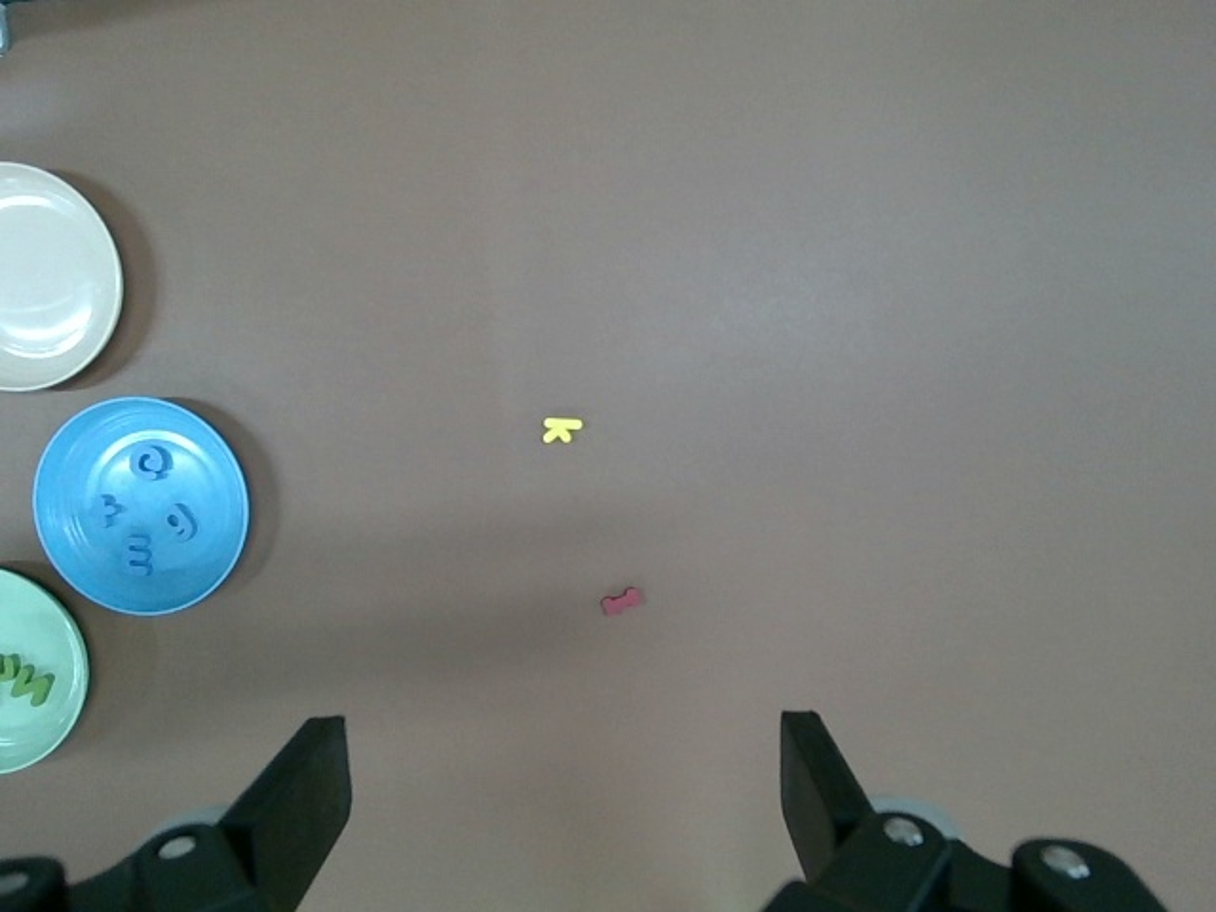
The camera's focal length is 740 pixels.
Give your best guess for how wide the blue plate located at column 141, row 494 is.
I'd put it at 7.7 in.
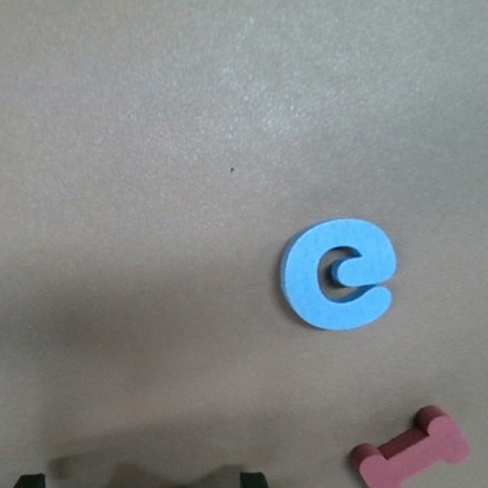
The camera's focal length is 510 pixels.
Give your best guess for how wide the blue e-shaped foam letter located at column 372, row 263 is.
I'd put it at 1.2 in.
